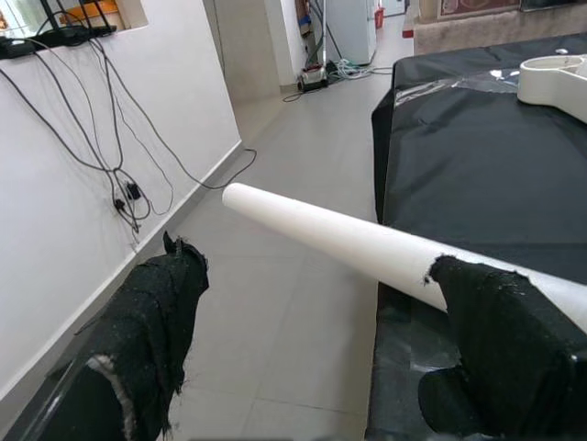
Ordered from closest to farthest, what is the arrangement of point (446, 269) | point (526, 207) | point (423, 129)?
point (446, 269)
point (526, 207)
point (423, 129)

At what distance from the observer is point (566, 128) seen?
0.337 meters

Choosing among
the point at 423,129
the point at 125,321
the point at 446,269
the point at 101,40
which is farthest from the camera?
the point at 101,40

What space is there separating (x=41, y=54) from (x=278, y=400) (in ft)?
3.727

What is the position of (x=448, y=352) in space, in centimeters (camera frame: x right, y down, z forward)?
(7.1, 6.2, 17.4)

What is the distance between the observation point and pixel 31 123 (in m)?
1.026

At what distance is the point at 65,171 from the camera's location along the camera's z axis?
113.2 centimetres

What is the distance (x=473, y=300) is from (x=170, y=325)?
66mm

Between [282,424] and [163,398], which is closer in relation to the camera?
[163,398]

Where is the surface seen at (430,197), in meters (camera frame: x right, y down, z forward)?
(0.103, -0.018, 0.287)

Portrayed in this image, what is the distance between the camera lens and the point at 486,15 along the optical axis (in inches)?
34.53

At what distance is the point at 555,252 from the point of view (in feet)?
0.703

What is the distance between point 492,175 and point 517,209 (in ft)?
0.166

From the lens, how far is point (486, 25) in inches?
34.23

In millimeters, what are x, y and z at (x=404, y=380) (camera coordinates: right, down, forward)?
(49, 73, 168)

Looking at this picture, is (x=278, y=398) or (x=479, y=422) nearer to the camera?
(x=479, y=422)

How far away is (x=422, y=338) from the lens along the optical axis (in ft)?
0.602

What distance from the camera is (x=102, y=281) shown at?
1.273 metres

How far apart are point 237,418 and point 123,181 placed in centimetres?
91.5

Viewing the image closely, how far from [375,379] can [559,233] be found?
15.0 cm

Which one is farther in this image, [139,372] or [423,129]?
[423,129]

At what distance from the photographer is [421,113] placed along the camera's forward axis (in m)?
0.433
